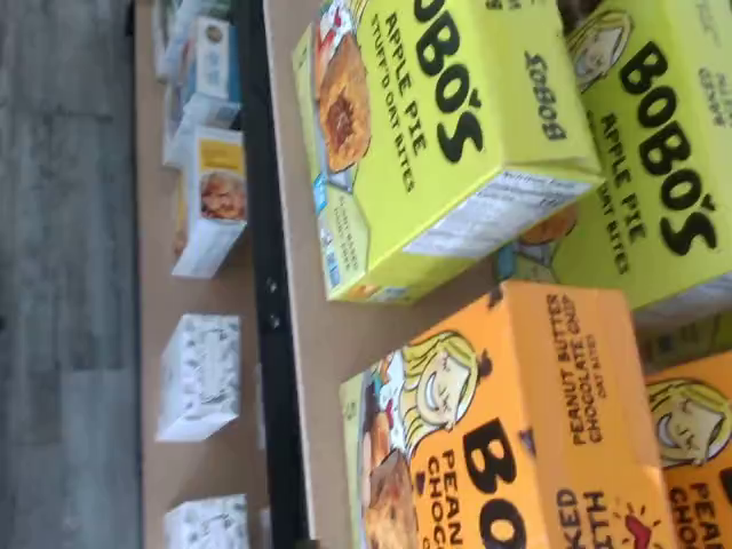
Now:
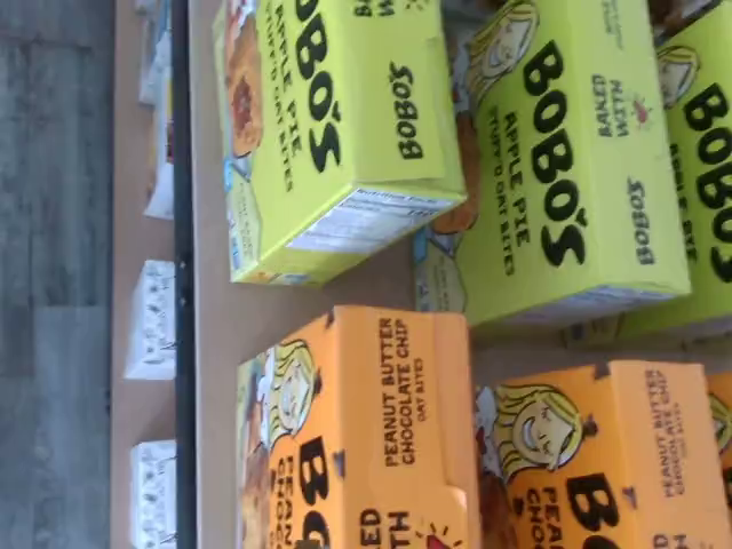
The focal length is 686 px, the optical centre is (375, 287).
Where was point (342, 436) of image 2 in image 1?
[527, 413]
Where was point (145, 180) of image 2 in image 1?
[173, 239]
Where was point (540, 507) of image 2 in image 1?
[688, 505]
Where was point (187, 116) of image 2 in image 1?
[269, 143]
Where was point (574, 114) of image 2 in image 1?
[686, 106]
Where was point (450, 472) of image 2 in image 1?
[637, 450]
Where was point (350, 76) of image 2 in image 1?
[490, 63]
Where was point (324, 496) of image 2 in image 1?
[510, 480]
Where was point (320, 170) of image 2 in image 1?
[455, 161]
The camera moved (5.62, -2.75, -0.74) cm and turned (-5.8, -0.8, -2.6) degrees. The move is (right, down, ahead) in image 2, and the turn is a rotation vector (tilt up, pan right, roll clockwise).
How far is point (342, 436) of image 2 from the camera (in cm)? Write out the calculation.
In image 1: (527, 413)
Lens distortion: small
Without the rotation = (527, 413) rotated by (5.8, 0.8, 2.6) degrees = (531, 349)
Disparity in x = 531 - 342 = 189 px
Pixels from centre = 531 - 375 = 156 px
Depth = (focal length · move right - pixels from centre · move ahead) / disparity = (686 · 5.62 - 156 · (-0.74)) / 189 = (3855.32 - (-115.44)) / 189 = 3970.76 / 189 = 21.0 cm
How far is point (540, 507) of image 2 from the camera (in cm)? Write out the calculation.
In image 1: (688, 505)
Lens distortion: small
Without the rotation = (688, 505) rotated by (5.8, 0.8, 2.6) degrees = (682, 446)
Disparity in x = 682 - 540 = 142 px
Pixels from centre = 682 - 375 = 307 px
Depth = (focal length · move right - pixels from centre · move ahead) / disparity = (686 · 5.62 - 307 · (-0.74)) / 142 = (3855.32 - (-227.18)) / 142 = 4082.5 / 142 = 28.8 cm
